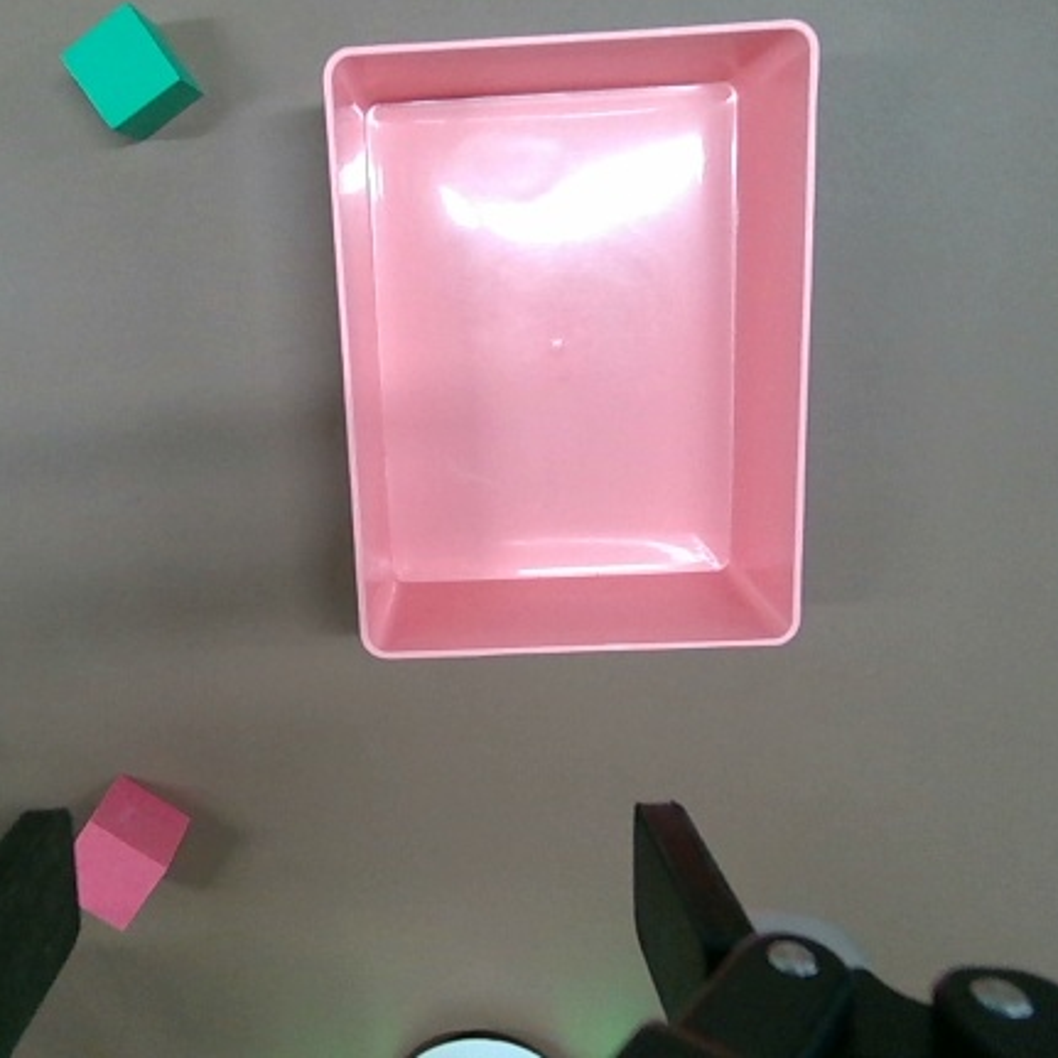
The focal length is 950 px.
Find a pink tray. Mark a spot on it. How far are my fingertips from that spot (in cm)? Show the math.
Where the fingertips would meet: at (355, 818), depth ≈ 16.4 cm
Pink tray: at (573, 212), depth ≈ 56.8 cm
Ahead = object depth - fingertip depth = 56.8 - 16.4 = 40.4 cm
Right of the fingertips ≈ 10.3 cm
Down from the fingertips ≈ -21.6 cm
Distance = √(ahead² + right² + down²) = √(40.4² + 10.3² + (-21.6)²) = 47.0 cm
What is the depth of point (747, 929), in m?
0.114
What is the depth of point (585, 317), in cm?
58.2
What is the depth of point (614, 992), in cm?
68.8
